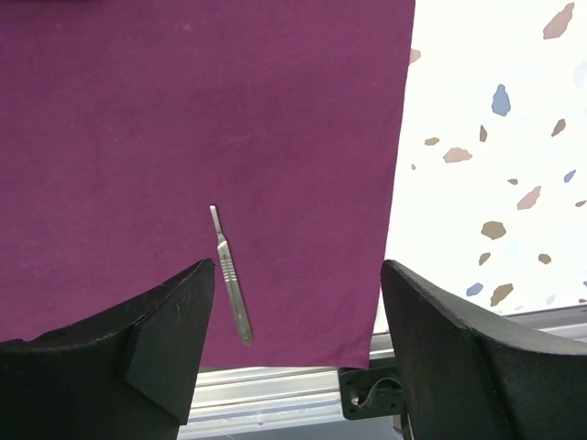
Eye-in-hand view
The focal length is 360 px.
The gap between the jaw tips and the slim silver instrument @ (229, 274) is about 15 cm.
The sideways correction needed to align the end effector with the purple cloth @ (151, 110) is 10 cm to the left.
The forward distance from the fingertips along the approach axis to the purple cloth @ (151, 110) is 12 cm.
